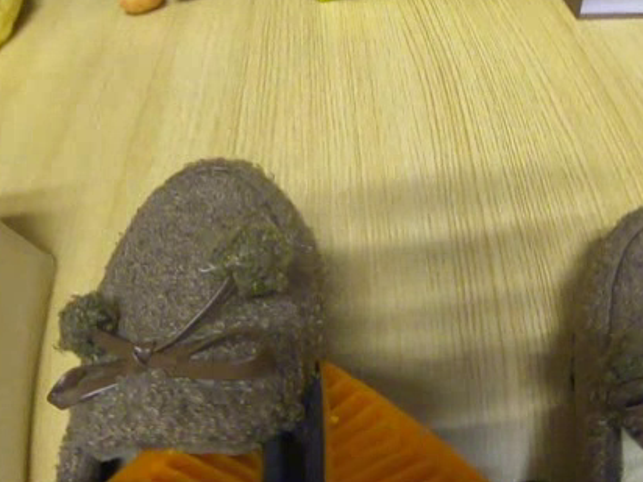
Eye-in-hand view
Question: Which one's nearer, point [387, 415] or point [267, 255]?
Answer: Point [387, 415]

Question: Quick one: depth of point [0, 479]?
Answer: ~0.207 m

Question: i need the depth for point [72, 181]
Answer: ~0.343 m

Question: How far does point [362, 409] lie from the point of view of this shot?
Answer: ~0.124 m

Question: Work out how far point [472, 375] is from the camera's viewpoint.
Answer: ~0.240 m

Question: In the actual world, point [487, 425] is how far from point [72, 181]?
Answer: ~0.325 m

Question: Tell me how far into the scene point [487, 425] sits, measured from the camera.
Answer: ~0.226 m

